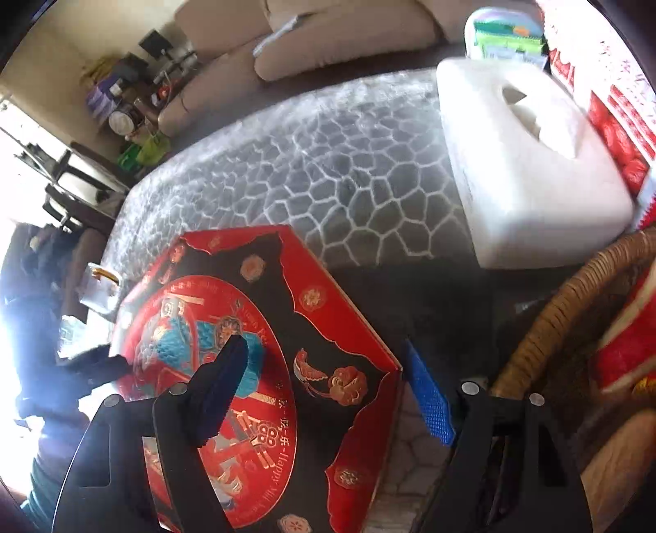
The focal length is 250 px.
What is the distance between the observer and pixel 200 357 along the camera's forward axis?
0.458 feet

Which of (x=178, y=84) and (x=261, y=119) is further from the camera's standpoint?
(x=178, y=84)

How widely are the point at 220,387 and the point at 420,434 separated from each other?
13.6 cm

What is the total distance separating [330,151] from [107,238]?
1.176 m

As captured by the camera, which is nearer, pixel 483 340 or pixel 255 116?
pixel 483 340

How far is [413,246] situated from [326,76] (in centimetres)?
75.2

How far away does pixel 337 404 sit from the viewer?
0.104 m

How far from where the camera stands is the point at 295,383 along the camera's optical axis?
0.376 feet

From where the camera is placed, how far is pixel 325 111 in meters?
0.296

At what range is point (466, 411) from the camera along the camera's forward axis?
0.197ft

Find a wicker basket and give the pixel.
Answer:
(545, 328)

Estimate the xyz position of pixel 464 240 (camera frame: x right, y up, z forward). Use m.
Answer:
(0.107, 0.024, 0.169)

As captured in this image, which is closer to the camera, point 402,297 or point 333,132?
point 402,297

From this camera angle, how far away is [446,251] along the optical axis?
0.172 m

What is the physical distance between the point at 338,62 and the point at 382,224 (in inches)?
28.16

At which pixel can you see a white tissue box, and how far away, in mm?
(524,163), 81 mm

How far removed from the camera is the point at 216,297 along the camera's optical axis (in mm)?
154

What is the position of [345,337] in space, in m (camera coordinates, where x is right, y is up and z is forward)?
(0.011, -0.031, 0.117)

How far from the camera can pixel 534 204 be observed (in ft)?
0.246
